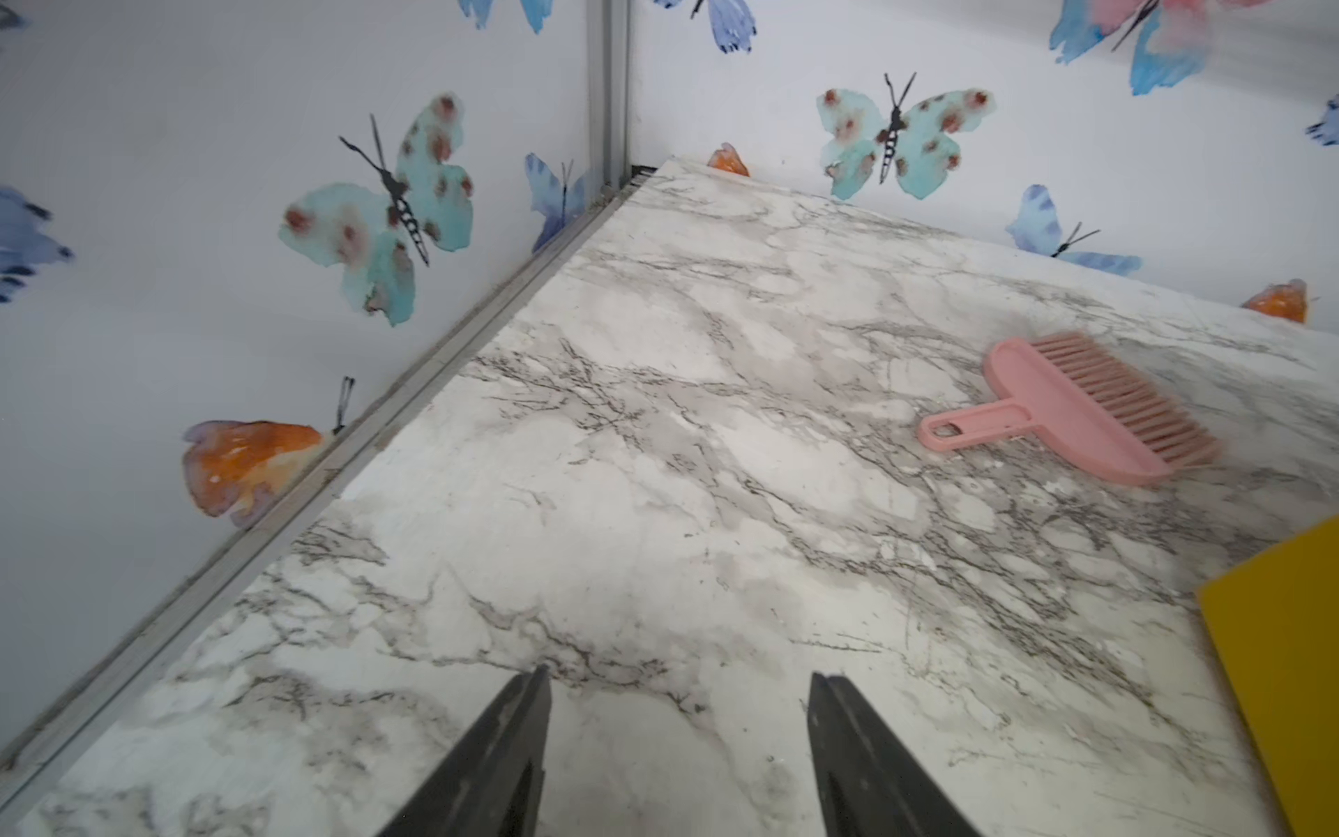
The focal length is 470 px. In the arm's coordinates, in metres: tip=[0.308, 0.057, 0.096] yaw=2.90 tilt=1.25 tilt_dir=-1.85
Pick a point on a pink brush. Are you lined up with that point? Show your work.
Pink brush: at (1071, 396)
Going straight down, the gripper lands at: (648, 781)
Offset right in the picture ≈ 0.259 m
Offset up in the picture ≈ 0.189 m
Picture right, in the arm's axes = (cos(yaw), sin(yaw)) = (cos(2.90), sin(2.90)) = (-0.971, 0.239)
Picture up, in the arm's axes = (-sin(yaw), cos(yaw)) = (-0.239, -0.971)
Move = offset right * picture right + offset up * picture up = 0.259 * (-0.971, 0.239) + 0.189 * (-0.239, -0.971) = (-0.297, -0.122) m
Goal = tip + move = (0.308, 0.057) + (-0.297, -0.122) = (0.011, -0.065) m
Distance to move = sqrt((-0.297)^2 + (-0.122)^2) = 0.321 m
Lined up (within 0.02 m)? 0.321 >= 0.02, so no
